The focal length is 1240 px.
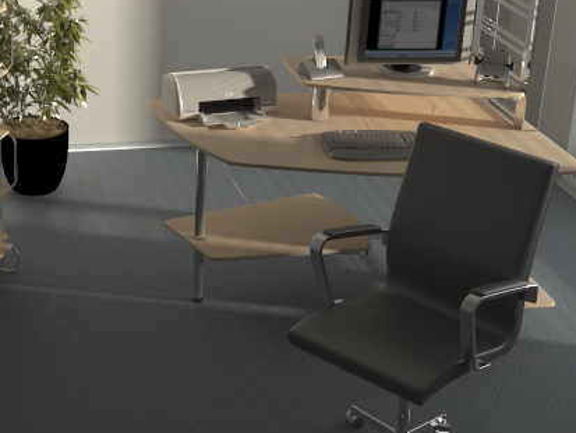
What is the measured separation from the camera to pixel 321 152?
4547 mm

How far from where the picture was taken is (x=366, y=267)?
5356 mm

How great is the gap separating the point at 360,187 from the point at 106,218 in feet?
4.28

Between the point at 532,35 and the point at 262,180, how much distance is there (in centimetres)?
184

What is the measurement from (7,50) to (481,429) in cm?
271

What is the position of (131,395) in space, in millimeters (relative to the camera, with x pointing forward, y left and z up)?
(4331, 546, -625)

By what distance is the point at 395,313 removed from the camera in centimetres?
392

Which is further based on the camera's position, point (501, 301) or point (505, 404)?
point (505, 404)

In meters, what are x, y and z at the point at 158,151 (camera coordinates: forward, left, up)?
(6.44, 0.68, 0.34)

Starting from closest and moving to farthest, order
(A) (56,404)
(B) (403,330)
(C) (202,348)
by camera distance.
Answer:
(B) (403,330) → (A) (56,404) → (C) (202,348)

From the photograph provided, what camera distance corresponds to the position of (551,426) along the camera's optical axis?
14.2ft

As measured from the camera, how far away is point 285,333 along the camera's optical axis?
4799 millimetres

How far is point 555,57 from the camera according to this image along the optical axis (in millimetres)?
6338

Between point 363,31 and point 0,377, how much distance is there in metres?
1.89

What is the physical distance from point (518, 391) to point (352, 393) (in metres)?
0.61

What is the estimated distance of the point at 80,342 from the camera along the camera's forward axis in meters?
4.63

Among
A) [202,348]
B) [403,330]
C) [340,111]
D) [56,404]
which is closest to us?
[403,330]

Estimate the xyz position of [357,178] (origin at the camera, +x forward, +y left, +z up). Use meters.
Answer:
(6.28, -0.35, 0.20)

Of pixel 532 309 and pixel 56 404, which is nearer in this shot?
pixel 56 404

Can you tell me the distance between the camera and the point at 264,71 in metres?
4.90

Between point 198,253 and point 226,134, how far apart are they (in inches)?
20.4

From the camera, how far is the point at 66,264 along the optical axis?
5.21 m

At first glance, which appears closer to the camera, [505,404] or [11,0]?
[505,404]
